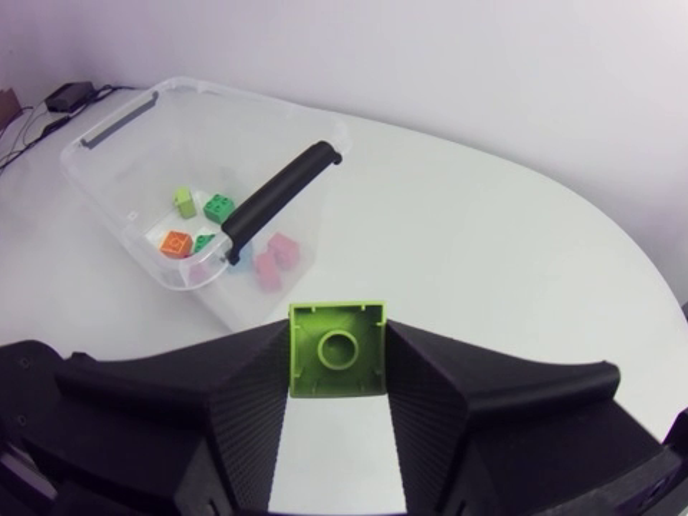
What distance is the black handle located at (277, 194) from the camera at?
20.2 centimetres
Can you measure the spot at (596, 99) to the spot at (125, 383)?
62.3 centimetres
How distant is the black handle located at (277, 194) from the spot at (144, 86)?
86.8 centimetres
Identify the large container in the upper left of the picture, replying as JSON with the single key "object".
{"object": "clear plastic bin"}
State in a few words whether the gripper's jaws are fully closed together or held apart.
Held apart, partly open
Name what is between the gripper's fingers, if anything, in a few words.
A light green toy brick
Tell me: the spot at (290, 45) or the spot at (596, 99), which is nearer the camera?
the spot at (596, 99)
